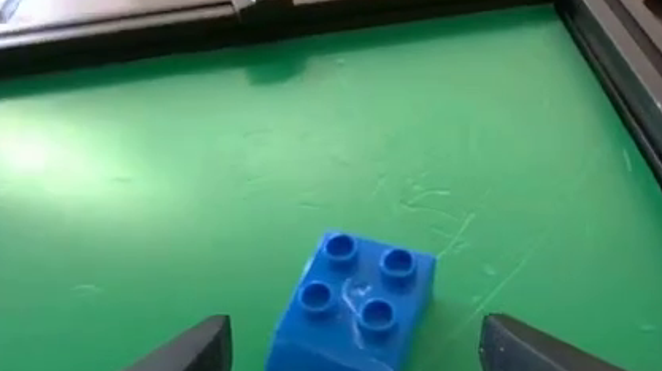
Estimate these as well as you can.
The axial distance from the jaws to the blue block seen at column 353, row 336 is 0.015 m.
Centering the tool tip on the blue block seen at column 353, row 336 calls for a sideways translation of 0.003 m to the left.
